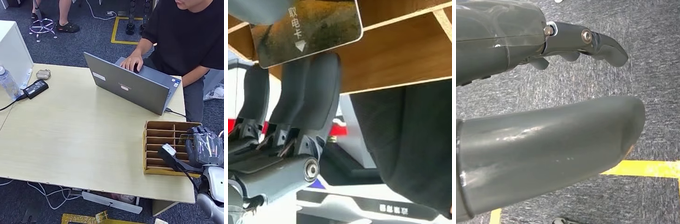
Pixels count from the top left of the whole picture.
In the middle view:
Q: What is the Euclidean distance between the spot at pixel (390, 156) and the spot at pixel (270, 42)?
A. 61 centimeters B. 36 centimeters
A: A.
Q: Depth estimate for the spot at pixel (270, 42), please.
A. 6 centimeters B. 13 centimeters
A: B.
Q: Please estimate how far the spot at pixel (392, 100) lies from the spot at pixel (294, 9).
A. 58 centimeters B. 125 centimeters C. 27 centimeters
A: A.
Q: Of the spot at pixel (392, 100) and the spot at pixel (294, 9), which has the smaller depth?
A. the spot at pixel (392, 100) B. the spot at pixel (294, 9)
A: B.
Q: Please report the distance between the lens and the spot at pixel (390, 156).
A. 153 centimeters B. 71 centimeters
A: B.
